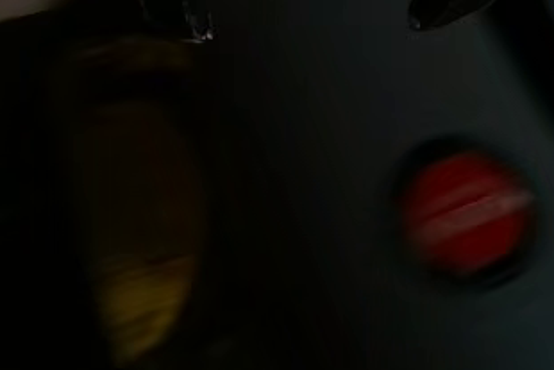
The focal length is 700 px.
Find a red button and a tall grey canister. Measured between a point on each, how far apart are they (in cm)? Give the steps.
Red button: pixel (463, 213), depth ≈ 21.2 cm
Tall grey canister: pixel (390, 220), depth ≈ 21.5 cm
Offset in the image plane ≈ 2.2 cm
Depth offset = 21.5 - 21.2 = 0.3 cm
Straight-line distance = sqrt(offset in the image plane^2 + depth offset^2) = sqrt(2.2^2 + 0.3^2) = 2.2 cm
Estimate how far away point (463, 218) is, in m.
0.212
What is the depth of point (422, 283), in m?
0.208
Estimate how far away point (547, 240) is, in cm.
21.4
